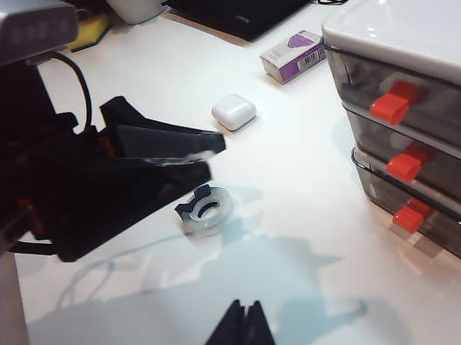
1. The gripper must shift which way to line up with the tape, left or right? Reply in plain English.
The answer is left.
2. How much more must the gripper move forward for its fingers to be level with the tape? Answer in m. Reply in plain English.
The tape is 0.248m ahead.
